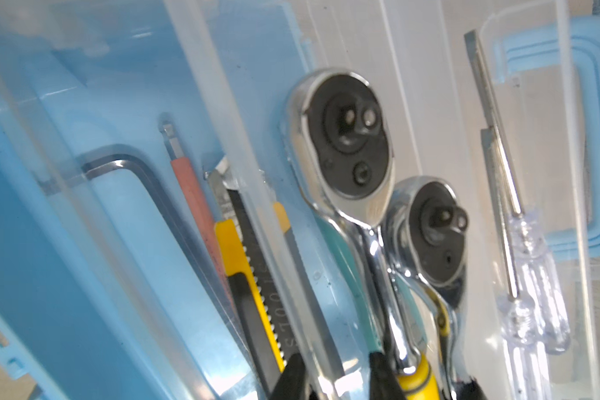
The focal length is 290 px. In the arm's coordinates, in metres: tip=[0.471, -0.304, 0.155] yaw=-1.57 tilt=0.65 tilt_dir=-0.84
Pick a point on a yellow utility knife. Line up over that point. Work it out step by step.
Yellow utility knife: pixel (246, 276)
Where the gripper would land: (279, 313)
Offset right in the picture ~ -0.012 m
Offset up in the picture ~ 0.015 m
Picture right, in the arm's axes = (cos(yaw), sin(yaw)) = (cos(-1.57), sin(-1.57)) = (0.001, -1.000)
Picture up, in the arm's axes = (-sin(yaw), cos(yaw)) = (1.000, 0.001)
Move = offset right * picture right + offset up * picture up = -0.012 * (0.001, -1.000) + 0.015 * (1.000, 0.001) = (0.015, 0.012) m
Goal = tip + move = (0.471, -0.304) + (0.015, 0.012) = (0.486, -0.292) m
Distance to move = sqrt(0.015**2 + 0.012**2) = 0.019 m
Lined up already (within 0.02 m)? 0.019 < 0.02, so yes
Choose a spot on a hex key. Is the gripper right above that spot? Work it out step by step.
Hex key: pixel (129, 167)
Where the gripper would land: (279, 313)
Offset right in the picture ~ -0.062 m
Offset up in the picture ~ 0.067 m
Picture right, in the arm's axes = (cos(yaw), sin(yaw)) = (cos(-1.57), sin(-1.57)) = (0.001, -1.000)
Picture up, in the arm's axes = (-sin(yaw), cos(yaw)) = (1.000, 0.001)
Move = offset right * picture right + offset up * picture up = -0.062 * (0.001, -1.000) + 0.067 * (1.000, 0.001) = (0.067, 0.062) m
Goal = tip + move = (0.471, -0.304) + (0.067, 0.062) = (0.538, -0.242) m
Distance to move = sqrt(0.067**2 + 0.062**2) = 0.091 m
Lined up (within 0.02 m)? 0.091 >= 0.02, so no
